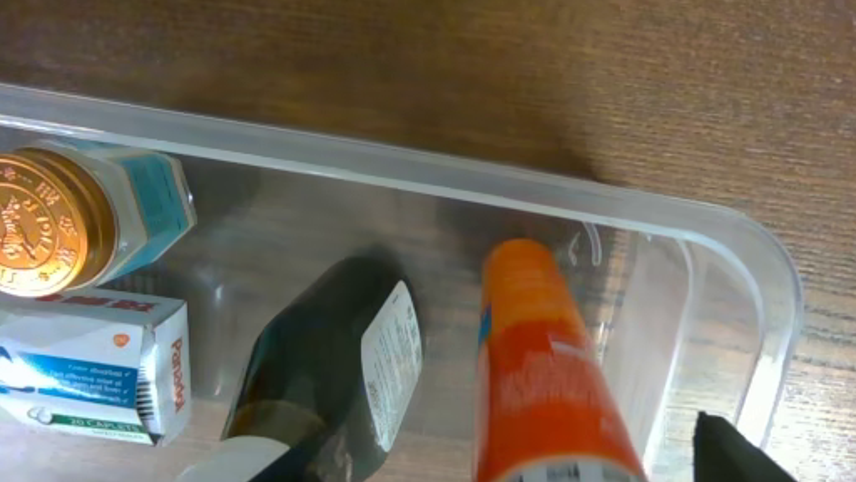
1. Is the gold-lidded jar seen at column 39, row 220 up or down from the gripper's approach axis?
To aim directly at the gold-lidded jar seen at column 39, row 220, the end effector must shift, in its own frame, up.
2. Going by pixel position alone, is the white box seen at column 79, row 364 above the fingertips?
Yes.
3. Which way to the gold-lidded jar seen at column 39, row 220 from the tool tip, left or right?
The side of the gripper that the gold-lidded jar seen at column 39, row 220 is on is the left.
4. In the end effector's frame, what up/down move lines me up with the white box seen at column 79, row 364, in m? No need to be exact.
The up/down move of the end effector in its own frame that lines it up with the white box seen at column 79, row 364 is 0.03 m down.
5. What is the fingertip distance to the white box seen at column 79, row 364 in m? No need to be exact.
The gap between the jaw tips and the white box seen at column 79, row 364 is about 0.16 m.
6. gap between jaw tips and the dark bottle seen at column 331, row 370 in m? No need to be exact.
From the fingertips, the distance to the dark bottle seen at column 331, row 370 comes to 0.06 m.
